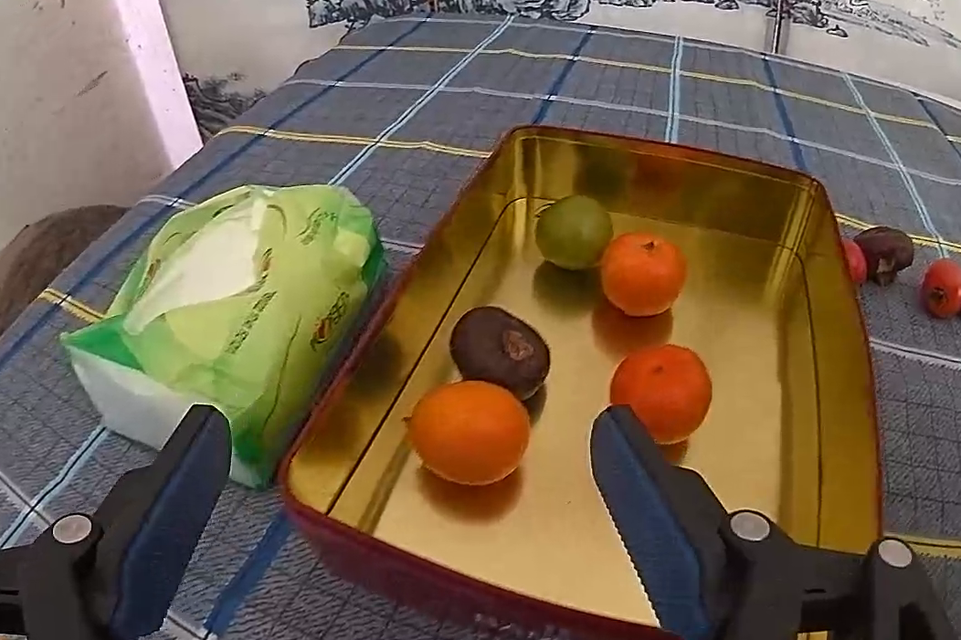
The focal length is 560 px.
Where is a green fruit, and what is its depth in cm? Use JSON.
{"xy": [572, 233], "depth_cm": 25.5}
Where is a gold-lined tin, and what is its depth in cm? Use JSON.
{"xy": [850, 374], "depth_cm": 15.8}
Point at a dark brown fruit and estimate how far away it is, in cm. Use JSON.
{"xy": [499, 353], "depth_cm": 20.3}
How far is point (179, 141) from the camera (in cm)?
103.4
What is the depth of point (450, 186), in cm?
34.8
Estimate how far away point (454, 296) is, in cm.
26.1
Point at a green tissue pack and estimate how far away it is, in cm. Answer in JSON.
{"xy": [234, 301], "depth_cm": 19.8}
